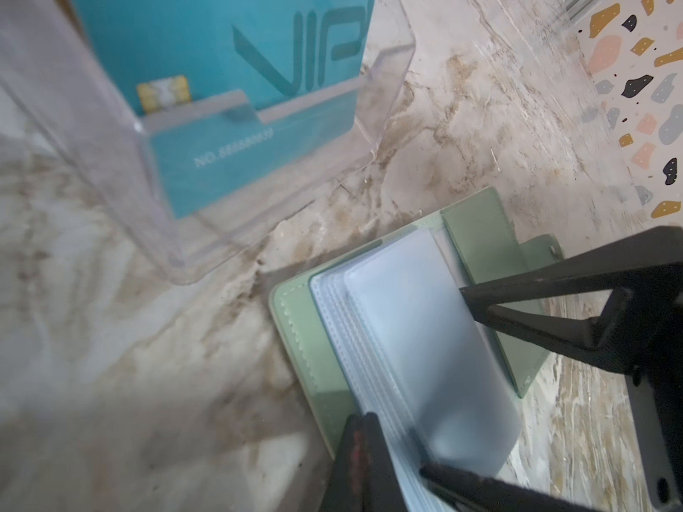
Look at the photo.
Of the two, the spot at x=39, y=406 and the spot at x=526, y=114, the one nearest the camera is the spot at x=39, y=406.
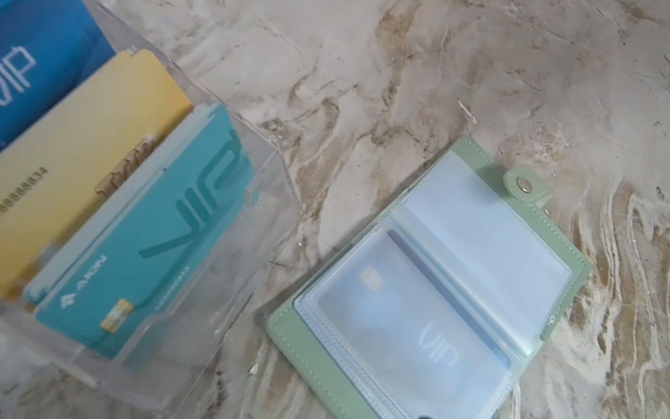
Of the two, the spot at x=606, y=333 and the spot at x=537, y=167, the one nearest the camera is the spot at x=606, y=333.
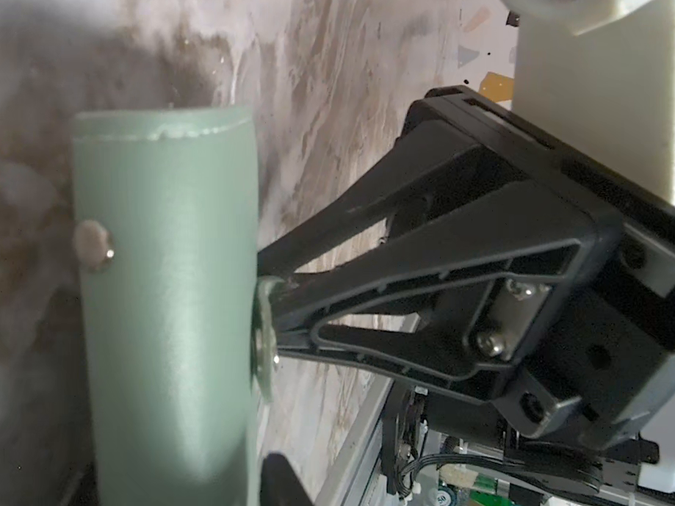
Of the two, the spot at x=553, y=131 and the spot at x=430, y=245, the one nearest the camera is the spot at x=430, y=245.
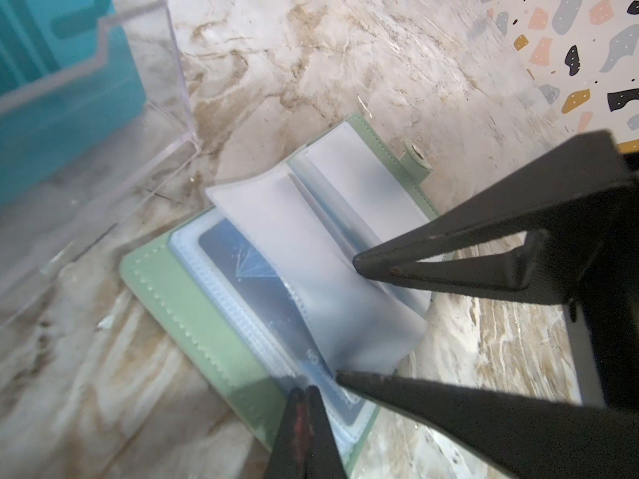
Of the two, the spot at x=16, y=346 and the spot at x=456, y=453, the one nearest the camera is the spot at x=16, y=346.
